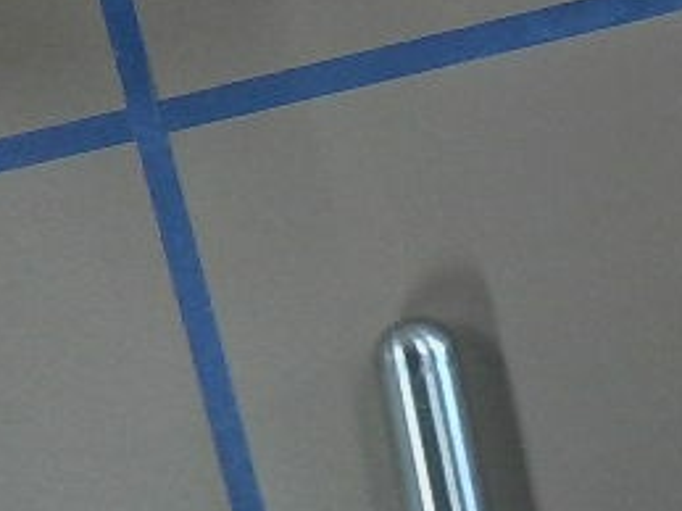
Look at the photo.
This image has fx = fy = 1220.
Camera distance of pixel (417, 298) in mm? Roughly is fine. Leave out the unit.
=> 361
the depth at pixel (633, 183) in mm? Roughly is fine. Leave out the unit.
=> 341
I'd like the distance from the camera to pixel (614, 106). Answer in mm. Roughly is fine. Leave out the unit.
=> 339
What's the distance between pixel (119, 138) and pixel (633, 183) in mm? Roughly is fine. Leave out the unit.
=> 152
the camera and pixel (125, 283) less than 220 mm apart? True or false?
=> False.
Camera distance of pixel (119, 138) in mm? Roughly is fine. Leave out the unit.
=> 374
